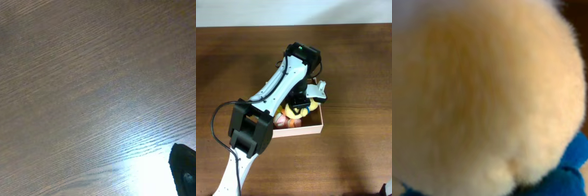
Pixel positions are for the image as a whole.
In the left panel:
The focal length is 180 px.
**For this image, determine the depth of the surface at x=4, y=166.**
approximately 24.9 cm

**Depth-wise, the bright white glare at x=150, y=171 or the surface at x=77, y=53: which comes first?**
the surface at x=77, y=53

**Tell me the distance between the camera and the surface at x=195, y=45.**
approximately 29.7 cm

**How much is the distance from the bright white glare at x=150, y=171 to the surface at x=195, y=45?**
approximately 20.8 cm

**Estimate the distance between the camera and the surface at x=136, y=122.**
approximately 28.8 cm

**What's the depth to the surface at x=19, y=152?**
approximately 25.2 cm

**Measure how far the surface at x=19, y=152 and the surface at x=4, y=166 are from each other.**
approximately 3.2 cm

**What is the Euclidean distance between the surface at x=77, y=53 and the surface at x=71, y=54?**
approximately 0.8 cm

